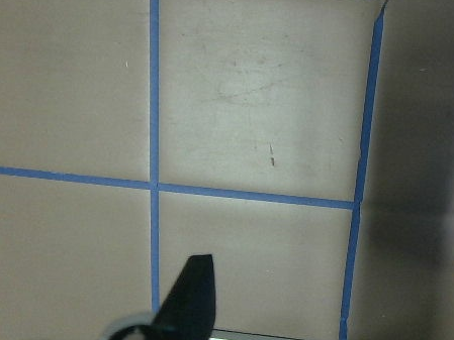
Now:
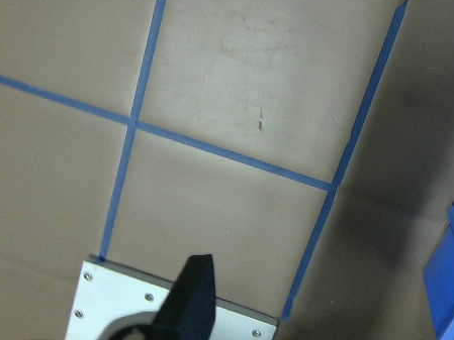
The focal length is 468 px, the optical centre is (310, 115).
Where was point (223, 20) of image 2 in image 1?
[216, 70]
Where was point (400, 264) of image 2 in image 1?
[440, 265]
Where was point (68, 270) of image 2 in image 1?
out of view
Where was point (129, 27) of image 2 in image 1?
[131, 97]
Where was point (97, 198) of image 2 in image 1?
[136, 264]
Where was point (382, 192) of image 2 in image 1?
[405, 198]
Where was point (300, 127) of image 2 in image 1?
[311, 154]
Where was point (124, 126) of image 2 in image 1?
[147, 191]
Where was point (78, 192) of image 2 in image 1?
[117, 262]
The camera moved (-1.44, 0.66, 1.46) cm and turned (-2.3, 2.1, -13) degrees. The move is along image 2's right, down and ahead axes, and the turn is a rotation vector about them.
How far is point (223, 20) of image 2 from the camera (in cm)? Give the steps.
Match in image 1: (216, 70)
Lens distortion: small
With the camera's turn undone = (216, 70) rotated by (2.3, -2.1, 13) degrees = (212, 28)
Shift in x = 212 - 223 = -11 px
Pixels from centre = 212 - 310 = -98 px
Depth = (focal length × move right - pixels from centre × move ahead) / shift = (468 × (-1.44) - (-98) × 1.46) / (-11) = (-673.92 - (-143.08)) / (-11) = -530.84 / (-11) = 48.3 cm
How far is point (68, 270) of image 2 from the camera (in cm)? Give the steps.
Match in image 1: out of view, so can't triangulate
Depth ≈ 59.1 cm
